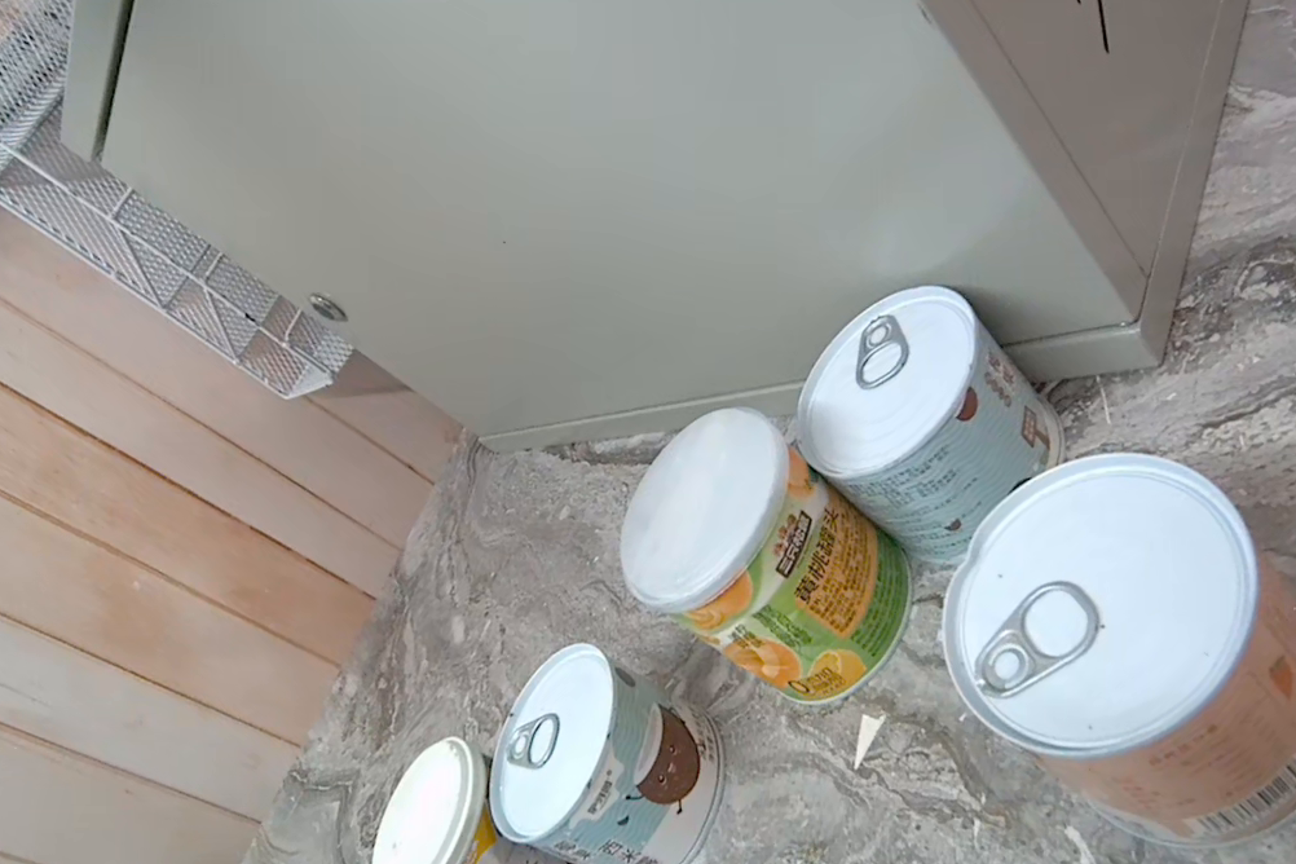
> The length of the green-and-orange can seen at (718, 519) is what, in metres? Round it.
About 0.11 metres
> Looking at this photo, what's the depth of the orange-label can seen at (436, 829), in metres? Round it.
About 0.35 metres
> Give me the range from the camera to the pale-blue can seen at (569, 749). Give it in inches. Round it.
About 13 inches
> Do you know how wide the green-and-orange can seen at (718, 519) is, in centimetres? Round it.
About 7 centimetres
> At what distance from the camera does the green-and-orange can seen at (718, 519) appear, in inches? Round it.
About 12 inches
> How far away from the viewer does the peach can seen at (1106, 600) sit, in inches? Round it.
About 8 inches
